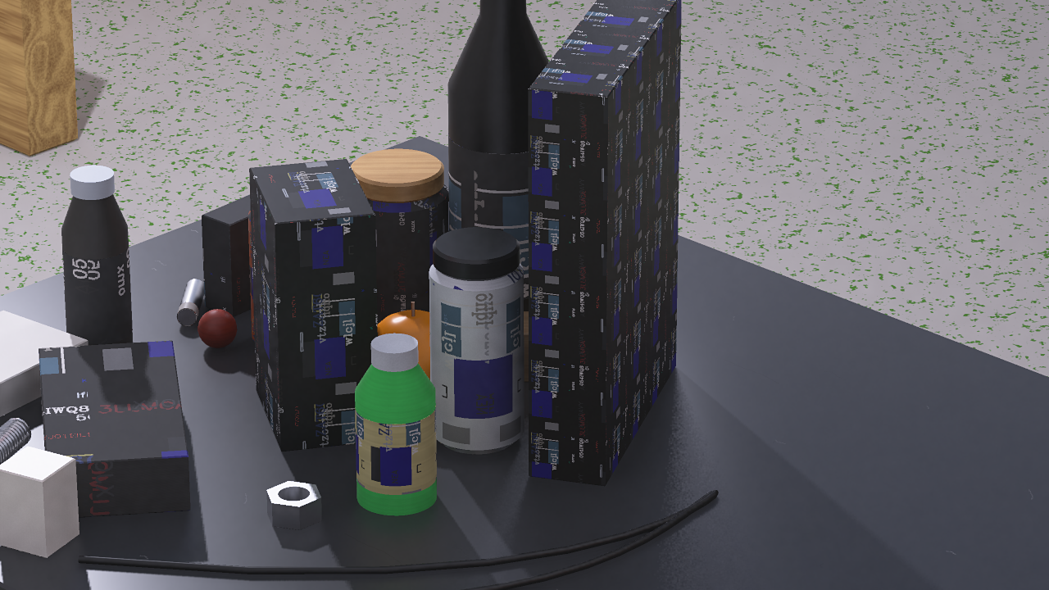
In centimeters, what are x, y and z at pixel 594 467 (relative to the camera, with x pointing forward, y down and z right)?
(273.3, 11.2, 4.6)

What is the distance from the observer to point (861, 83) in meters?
5.49

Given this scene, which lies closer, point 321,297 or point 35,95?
point 321,297

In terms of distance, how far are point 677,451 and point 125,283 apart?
16.04 inches

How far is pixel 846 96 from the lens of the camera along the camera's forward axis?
17.879ft

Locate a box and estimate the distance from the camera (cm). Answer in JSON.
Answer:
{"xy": [311, 298], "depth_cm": 274.2}

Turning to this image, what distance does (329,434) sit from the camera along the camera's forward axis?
9.139 ft

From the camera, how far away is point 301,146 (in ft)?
17.39

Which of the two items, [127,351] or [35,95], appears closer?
[127,351]

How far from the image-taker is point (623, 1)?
277.5 cm

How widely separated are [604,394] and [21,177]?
2.60 metres

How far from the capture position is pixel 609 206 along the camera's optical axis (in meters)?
2.66

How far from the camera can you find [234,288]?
2.97 meters

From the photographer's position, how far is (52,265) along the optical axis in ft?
16.30

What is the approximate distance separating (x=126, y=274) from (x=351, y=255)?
0.23m

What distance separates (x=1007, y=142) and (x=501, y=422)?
2.63 m

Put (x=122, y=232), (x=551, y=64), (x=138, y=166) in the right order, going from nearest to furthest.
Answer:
(x=551, y=64) → (x=122, y=232) → (x=138, y=166)

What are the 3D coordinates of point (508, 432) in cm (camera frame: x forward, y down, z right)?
(277.5, 9.1, -1.1)

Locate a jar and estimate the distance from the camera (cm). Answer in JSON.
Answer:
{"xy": [477, 339], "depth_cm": 273.8}
